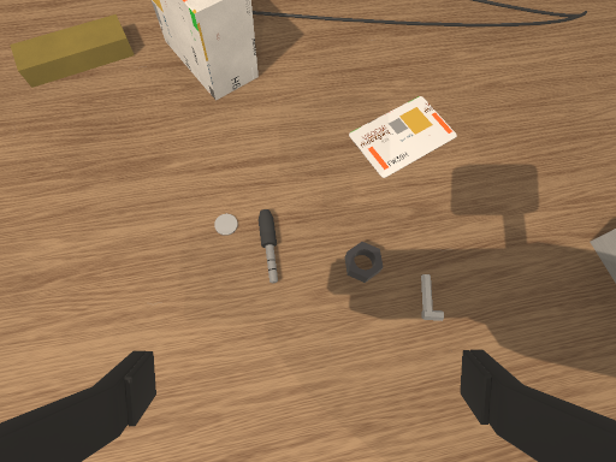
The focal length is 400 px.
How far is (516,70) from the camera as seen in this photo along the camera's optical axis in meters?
0.399

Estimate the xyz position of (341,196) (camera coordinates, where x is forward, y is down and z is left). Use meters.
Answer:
(0.336, -0.029, -0.028)

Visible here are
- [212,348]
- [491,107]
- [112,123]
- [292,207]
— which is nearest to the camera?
[212,348]

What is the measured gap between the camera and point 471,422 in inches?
10.80

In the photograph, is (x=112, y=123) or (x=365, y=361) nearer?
(x=365, y=361)

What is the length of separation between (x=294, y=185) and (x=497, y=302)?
0.186 meters

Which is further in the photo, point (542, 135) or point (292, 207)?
point (542, 135)

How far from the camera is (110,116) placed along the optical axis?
35.6cm

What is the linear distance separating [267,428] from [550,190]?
302mm

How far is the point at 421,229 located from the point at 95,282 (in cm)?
25.8

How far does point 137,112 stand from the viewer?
35.8cm

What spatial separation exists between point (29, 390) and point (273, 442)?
16.9 cm

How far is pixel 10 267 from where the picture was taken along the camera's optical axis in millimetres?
300

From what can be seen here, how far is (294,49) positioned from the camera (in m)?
0.395

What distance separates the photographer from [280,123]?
0.361m

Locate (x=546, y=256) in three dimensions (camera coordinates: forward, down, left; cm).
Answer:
(32.4, 2.1, -19.4)

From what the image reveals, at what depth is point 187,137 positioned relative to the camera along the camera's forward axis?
35.1 centimetres

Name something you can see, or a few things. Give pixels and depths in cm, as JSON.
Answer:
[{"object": "card", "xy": [402, 136], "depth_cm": 36.1}, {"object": "coin", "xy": [225, 224], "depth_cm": 31.9}, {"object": "box", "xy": [212, 40], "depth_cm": 31.1}, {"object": "hex key", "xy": [427, 301], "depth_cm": 29.8}, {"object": "plug", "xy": [268, 241], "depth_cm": 30.5}, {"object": "nut", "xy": [367, 253], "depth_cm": 31.0}]
